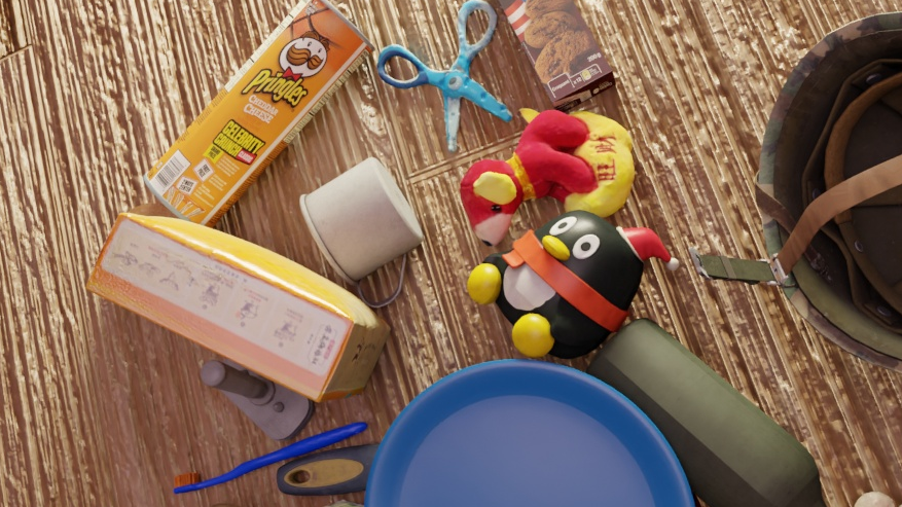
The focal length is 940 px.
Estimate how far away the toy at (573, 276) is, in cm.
68.1
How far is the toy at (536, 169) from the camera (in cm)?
72.6
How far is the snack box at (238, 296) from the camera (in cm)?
72.6
